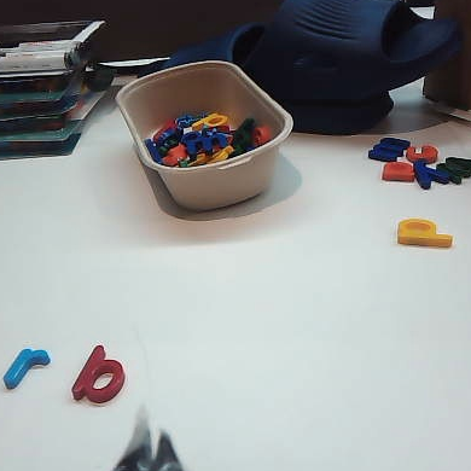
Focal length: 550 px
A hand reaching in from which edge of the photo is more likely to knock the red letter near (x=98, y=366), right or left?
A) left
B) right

A) left

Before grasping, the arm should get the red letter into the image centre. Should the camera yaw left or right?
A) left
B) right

A) left

